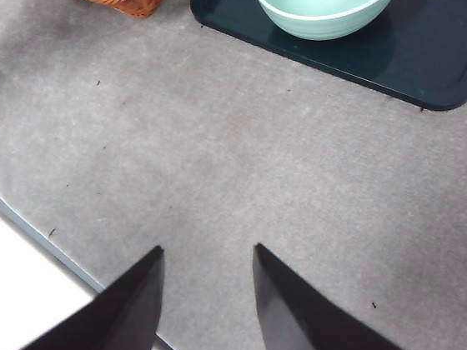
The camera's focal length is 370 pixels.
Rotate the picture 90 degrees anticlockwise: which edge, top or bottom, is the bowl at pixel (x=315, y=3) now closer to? Top.
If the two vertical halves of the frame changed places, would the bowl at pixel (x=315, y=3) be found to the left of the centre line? Yes.
